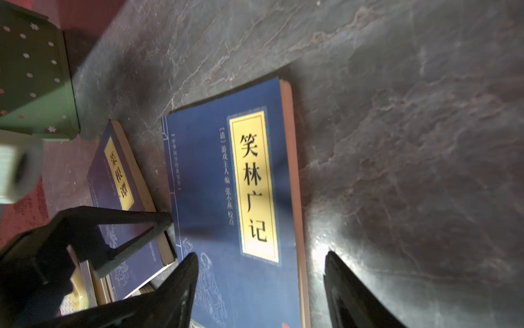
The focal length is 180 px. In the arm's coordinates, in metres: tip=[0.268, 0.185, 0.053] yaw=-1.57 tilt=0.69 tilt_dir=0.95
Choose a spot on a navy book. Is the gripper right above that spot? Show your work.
Navy book: at (230, 141)
Going straight down, the gripper lands at: (280, 240)
Gap right in the picture ≈ -0.041 m
Gap up in the picture ≈ 0.058 m
Picture right, in the arm's axes = (cos(yaw), sin(yaw)) = (cos(-1.57), sin(-1.57)) = (0.001, -1.000)
Picture up, in the arm's axes = (-sin(yaw), cos(yaw)) = (1.000, 0.001)
Move = gap right × picture right + gap up × picture up = -0.041 × (0.001, -1.000) + 0.058 × (1.000, 0.001) = (0.058, 0.041) m
New position = tip + move = (0.268, 0.185) + (0.058, 0.041) = (0.326, 0.226) m
Distance to move = √(0.058² + 0.041²) = 0.071 m
Lined up (within 0.02 m)? 0.071 ≥ 0.02, so no
